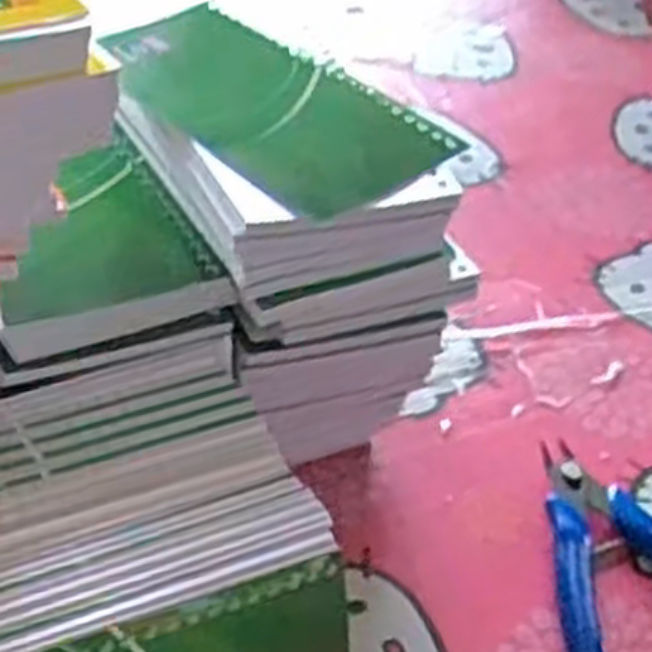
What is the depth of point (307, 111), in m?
0.419
